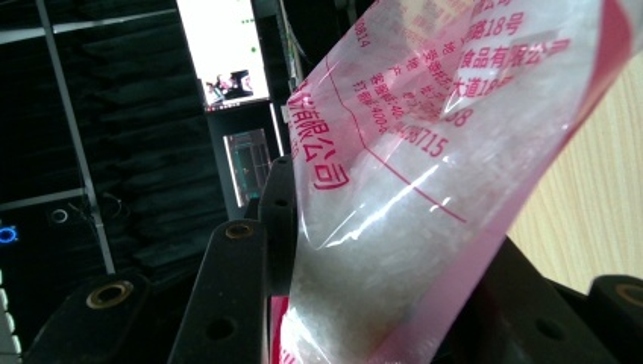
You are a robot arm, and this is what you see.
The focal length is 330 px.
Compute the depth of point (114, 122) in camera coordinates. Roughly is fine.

2.16 m.

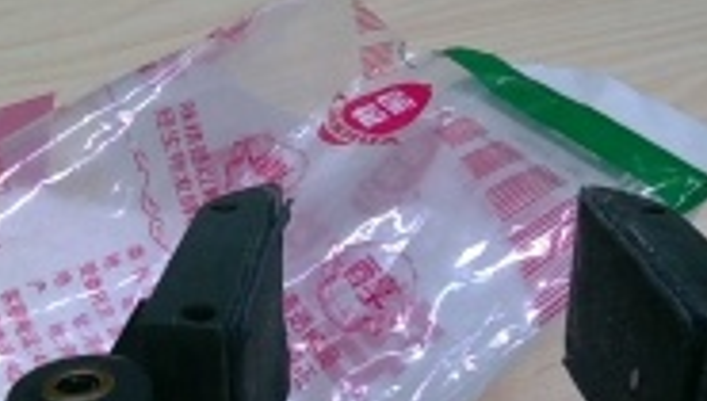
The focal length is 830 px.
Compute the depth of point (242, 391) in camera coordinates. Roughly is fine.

0.08 m.

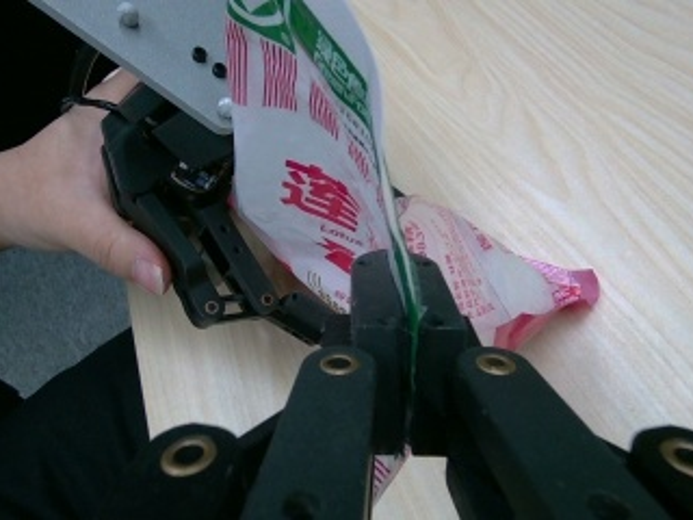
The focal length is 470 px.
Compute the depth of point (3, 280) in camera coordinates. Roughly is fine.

1.15 m.

